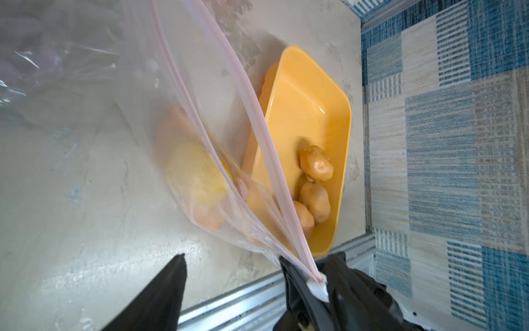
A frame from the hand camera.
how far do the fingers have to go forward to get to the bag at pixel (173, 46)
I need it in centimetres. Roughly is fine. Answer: 28 cm
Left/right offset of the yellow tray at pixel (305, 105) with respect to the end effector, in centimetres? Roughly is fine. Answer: right: 13 cm
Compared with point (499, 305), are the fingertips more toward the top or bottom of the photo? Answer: top
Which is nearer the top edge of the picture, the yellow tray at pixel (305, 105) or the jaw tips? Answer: the yellow tray at pixel (305, 105)
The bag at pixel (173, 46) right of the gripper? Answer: no
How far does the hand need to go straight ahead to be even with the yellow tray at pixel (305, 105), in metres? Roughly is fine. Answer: 0.41 m
